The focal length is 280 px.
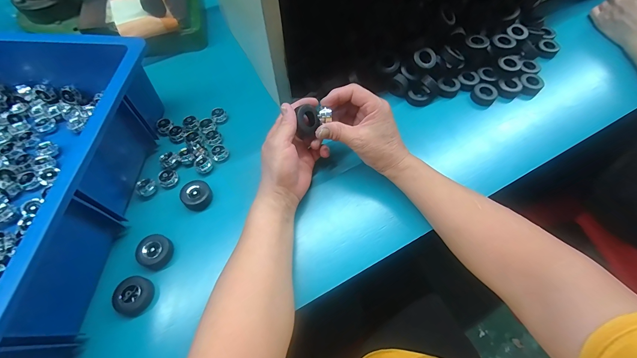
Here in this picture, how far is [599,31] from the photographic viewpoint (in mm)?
566

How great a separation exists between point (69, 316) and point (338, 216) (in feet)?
0.990

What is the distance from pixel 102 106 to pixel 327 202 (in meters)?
0.288

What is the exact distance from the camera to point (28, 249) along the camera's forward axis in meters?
0.234

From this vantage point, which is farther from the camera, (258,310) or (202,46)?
(202,46)

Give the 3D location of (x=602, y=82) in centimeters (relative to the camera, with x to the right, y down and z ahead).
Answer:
(49.6, -16.9, 48.9)

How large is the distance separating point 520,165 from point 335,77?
0.297 m

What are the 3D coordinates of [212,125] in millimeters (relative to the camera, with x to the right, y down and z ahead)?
(-164, -83, 431)

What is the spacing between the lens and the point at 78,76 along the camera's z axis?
0.439 meters

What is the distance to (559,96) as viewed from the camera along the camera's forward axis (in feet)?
1.521

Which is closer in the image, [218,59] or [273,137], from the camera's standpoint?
[273,137]

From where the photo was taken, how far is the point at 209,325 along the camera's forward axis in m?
0.245

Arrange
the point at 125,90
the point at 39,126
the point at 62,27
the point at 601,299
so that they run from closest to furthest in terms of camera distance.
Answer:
1. the point at 601,299
2. the point at 125,90
3. the point at 39,126
4. the point at 62,27

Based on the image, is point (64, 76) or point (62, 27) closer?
point (64, 76)

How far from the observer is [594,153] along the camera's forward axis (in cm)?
62.1

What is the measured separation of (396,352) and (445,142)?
328 mm

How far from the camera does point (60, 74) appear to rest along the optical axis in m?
0.427

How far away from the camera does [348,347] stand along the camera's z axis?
19.85 inches

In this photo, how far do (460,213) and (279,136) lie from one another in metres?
0.218

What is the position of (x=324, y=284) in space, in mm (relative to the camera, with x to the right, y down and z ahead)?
(6, 121, 321)

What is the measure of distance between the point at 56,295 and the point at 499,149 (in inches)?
22.05

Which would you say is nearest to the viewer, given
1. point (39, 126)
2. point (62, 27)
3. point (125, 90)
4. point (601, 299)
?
point (601, 299)

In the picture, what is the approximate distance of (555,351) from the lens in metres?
0.265
